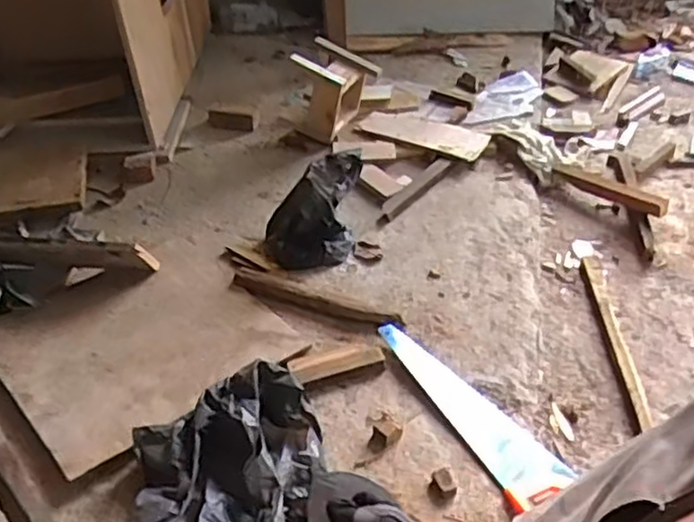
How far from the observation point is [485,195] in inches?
52.94

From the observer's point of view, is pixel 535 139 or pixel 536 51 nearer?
pixel 535 139

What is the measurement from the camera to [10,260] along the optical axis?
1158 millimetres

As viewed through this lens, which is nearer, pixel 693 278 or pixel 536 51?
pixel 693 278

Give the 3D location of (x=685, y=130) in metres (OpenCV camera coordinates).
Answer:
(0.752, -0.289, 1.559)

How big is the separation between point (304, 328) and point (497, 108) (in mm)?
791

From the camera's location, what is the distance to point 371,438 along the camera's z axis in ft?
2.991

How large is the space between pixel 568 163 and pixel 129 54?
927 mm

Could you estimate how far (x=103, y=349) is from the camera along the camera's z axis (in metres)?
1.057

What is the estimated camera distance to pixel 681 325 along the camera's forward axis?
111.5 centimetres

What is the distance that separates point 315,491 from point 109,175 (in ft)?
2.978

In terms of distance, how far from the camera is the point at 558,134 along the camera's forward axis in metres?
1.533

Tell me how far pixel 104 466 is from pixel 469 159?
90.0cm

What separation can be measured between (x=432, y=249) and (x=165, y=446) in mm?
581

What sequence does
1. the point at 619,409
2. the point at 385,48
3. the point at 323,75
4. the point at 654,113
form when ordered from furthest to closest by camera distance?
the point at 385,48
the point at 654,113
the point at 323,75
the point at 619,409

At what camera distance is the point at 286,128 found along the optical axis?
155.2 centimetres

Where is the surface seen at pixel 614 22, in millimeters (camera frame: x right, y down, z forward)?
(740, -658, 1945)

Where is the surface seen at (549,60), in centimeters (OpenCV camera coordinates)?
(52.4, -51.9, 182.0)

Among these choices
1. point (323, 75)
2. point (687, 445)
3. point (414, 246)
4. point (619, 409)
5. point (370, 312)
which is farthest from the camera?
point (323, 75)

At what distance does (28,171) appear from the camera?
142.3 cm

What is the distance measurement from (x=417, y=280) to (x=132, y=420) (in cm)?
50.1

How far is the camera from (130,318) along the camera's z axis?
1.117m

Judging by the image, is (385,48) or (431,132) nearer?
(431,132)
